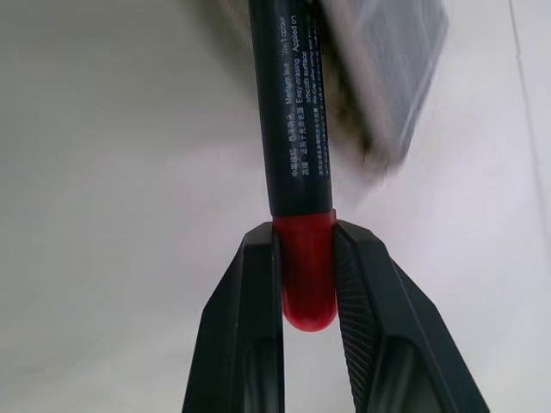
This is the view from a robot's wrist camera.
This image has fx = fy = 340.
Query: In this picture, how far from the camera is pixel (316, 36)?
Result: 8.4 cm
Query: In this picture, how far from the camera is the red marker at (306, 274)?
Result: 8.9 cm
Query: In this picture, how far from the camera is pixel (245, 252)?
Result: 7.4 cm
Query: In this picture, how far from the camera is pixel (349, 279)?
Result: 7.5 cm
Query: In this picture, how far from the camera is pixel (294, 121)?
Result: 8.3 cm
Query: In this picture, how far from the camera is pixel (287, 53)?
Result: 8.1 cm
